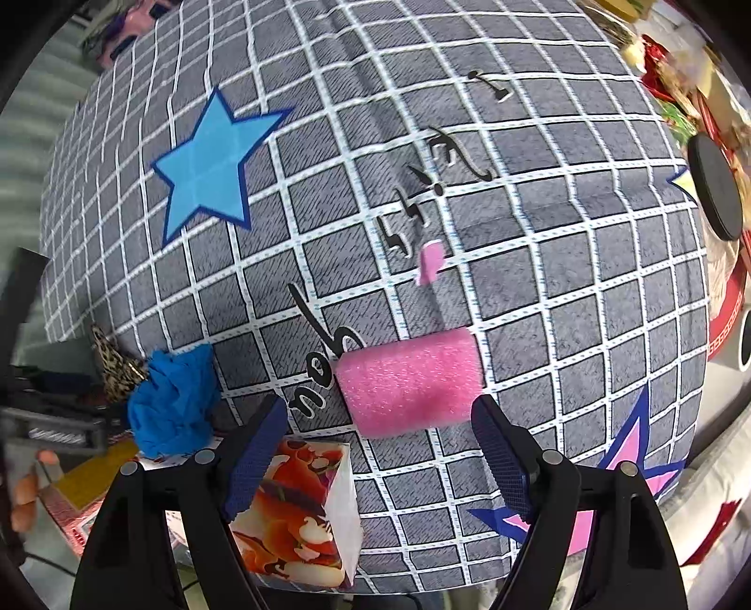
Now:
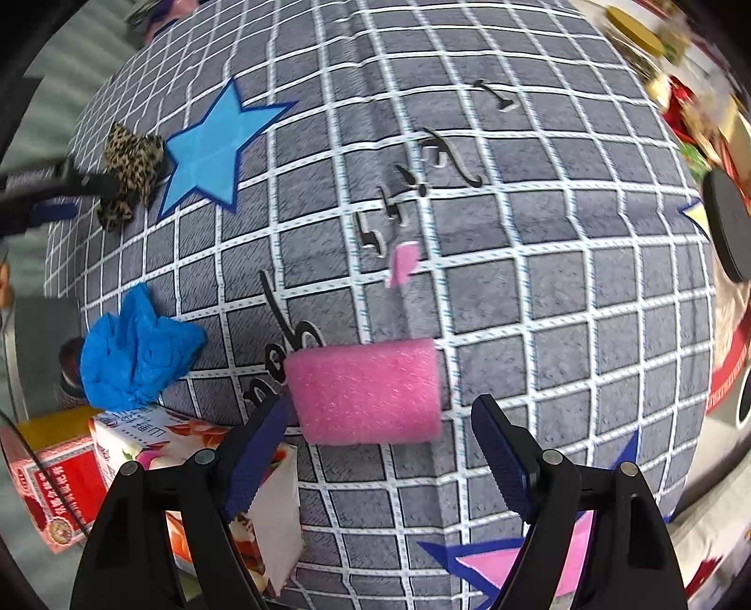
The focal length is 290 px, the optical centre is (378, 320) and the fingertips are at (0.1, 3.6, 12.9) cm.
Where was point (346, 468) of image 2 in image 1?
[397, 454]
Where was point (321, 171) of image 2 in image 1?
[334, 179]
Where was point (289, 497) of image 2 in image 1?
[348, 491]
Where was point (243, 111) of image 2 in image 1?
[236, 122]
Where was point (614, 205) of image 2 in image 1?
[610, 184]
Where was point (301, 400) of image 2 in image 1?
[351, 400]
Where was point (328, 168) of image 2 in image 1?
[341, 174]
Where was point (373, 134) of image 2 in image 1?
[380, 136]
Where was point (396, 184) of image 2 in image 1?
[412, 185]
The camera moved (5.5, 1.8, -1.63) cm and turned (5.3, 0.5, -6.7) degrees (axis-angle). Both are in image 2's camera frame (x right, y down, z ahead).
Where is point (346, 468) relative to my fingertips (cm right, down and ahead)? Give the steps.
Same point in image 1: (397, 454)
Lens distortion: too large to triangulate
Estimated depth: about 17.4 cm
Right of the camera: about -2.1 cm
Down from the camera: about 9.8 cm
Offset = (right, down, depth) - fingertips = (-2.1, 9.8, 17.4) - (0.1, 3.6, 12.9) = (-2.2, 6.2, 4.5) cm
Between the fingers? no
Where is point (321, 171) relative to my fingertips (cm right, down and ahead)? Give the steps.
Same point in image 1: (334, 179)
Lens distortion: too large to triangulate
Estimated depth: about 17.2 cm
Right of the camera: about -3.8 cm
Down from the camera: about -9.9 cm
Offset = (right, down, depth) - fingertips = (-3.8, -9.9, 17.2) - (0.1, 3.6, 12.9) = (-3.9, -13.5, 4.3) cm
Between the fingers? no
